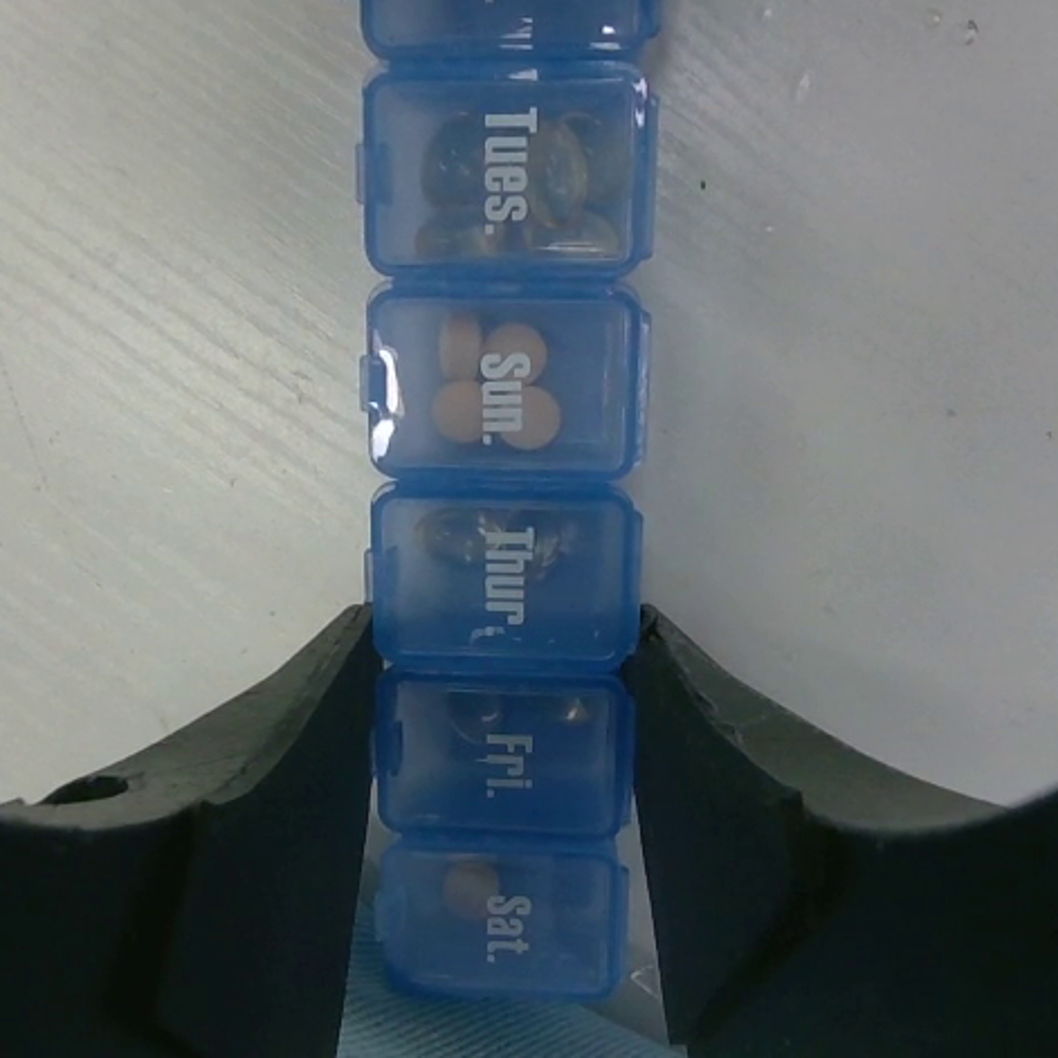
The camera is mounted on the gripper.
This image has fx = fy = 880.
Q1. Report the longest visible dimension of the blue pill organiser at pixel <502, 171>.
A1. 40 millimetres

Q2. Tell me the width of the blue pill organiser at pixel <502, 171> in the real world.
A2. 27 millimetres

